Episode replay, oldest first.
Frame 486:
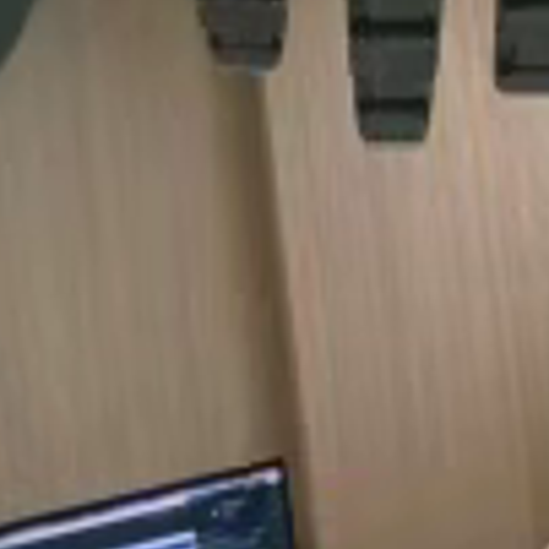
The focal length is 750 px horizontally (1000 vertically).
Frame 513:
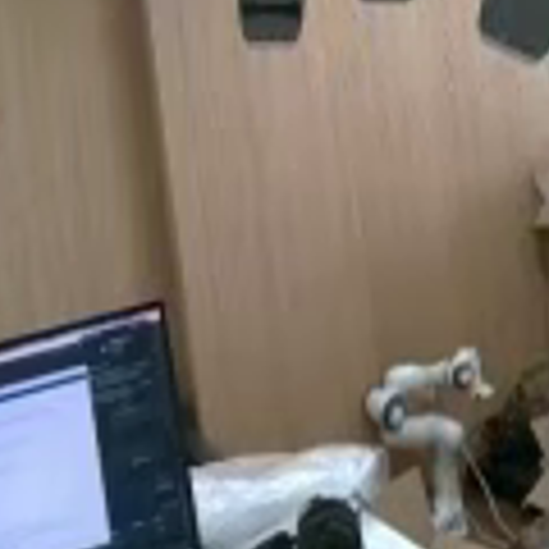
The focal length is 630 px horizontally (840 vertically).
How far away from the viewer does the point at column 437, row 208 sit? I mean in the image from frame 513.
approximately 3.14 m
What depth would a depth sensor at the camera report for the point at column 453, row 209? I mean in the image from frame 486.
approximately 2.78 m
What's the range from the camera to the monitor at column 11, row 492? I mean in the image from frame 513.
approximately 0.93 m
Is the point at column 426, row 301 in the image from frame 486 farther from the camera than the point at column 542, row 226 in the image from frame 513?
no
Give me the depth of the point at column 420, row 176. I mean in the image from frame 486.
approximately 2.76 m
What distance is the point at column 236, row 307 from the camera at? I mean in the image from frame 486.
approximately 2.74 m
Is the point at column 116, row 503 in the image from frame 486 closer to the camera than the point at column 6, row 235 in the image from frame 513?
yes
